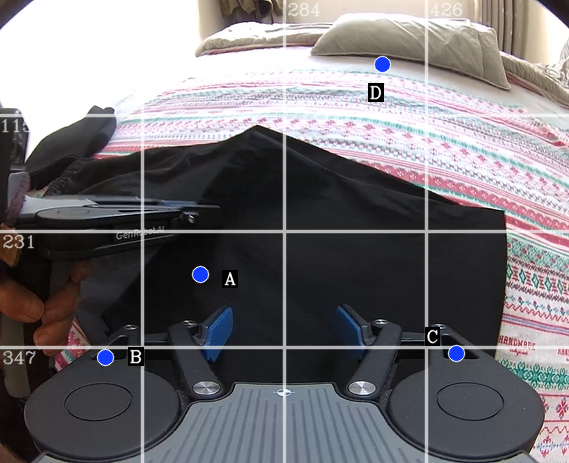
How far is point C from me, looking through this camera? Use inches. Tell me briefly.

Roughly 2.7 inches.

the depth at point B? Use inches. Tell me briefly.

Roughly 2.6 inches from the viewpoint.

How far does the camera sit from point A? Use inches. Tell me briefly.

7.1 inches from the camera.

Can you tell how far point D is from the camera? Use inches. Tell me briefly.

Roughly 22.7 inches.

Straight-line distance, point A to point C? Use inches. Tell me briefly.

Around 6.4 inches, point to point.

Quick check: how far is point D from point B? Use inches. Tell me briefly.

31.9 inches

